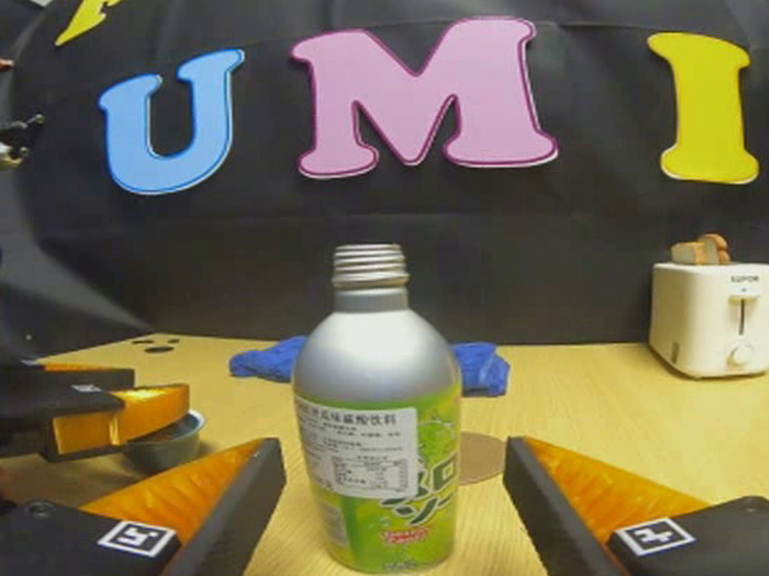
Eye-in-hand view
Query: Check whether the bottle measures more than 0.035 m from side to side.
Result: yes
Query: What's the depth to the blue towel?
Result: 0.594 m
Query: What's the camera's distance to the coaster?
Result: 0.344 m
